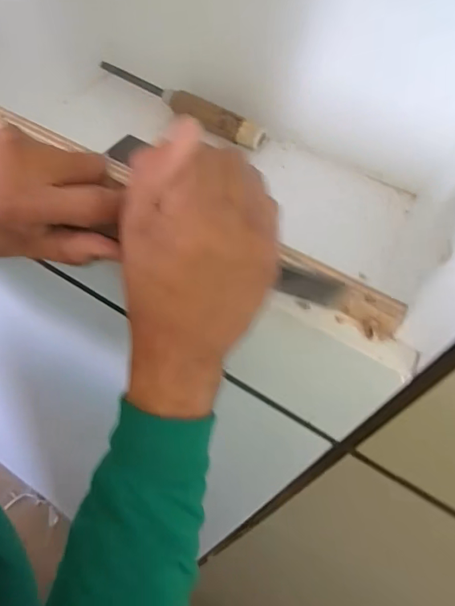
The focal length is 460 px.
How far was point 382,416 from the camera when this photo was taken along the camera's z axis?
329 mm

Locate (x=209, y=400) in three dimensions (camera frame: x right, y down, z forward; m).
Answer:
(-0.015, 0.055, 0.280)

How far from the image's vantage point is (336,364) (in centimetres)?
31.5

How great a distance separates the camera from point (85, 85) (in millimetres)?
543

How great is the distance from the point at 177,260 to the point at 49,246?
99mm

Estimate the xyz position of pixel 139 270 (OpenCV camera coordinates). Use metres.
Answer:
(-0.048, -0.019, 0.229)

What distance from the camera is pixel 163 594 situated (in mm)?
271

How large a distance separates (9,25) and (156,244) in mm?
440

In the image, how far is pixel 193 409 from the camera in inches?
10.70

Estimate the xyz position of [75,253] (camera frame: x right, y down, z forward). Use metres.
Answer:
(-0.096, -0.032, 0.266)

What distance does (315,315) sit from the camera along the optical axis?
30.1 centimetres

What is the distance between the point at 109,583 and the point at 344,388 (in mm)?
186

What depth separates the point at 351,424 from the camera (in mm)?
349

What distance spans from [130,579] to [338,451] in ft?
0.60

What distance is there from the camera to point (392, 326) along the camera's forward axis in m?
0.30

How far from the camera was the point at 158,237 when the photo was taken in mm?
222
